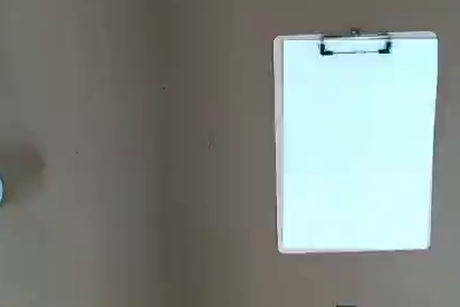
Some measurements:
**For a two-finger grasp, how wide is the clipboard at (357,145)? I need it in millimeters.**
Approx. 222 mm

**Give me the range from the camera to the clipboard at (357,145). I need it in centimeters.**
Approx. 60.9 cm

